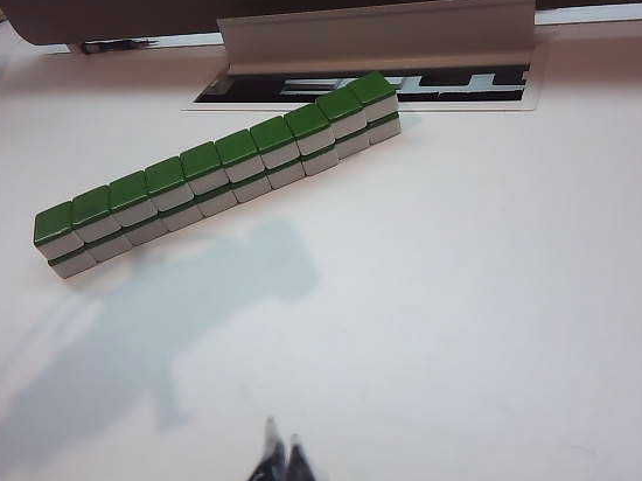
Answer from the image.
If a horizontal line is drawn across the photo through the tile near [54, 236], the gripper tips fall below it.
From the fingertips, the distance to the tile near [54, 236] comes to 40.7 cm.
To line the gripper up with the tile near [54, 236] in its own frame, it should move 22.6 cm left and 14.5 cm down.
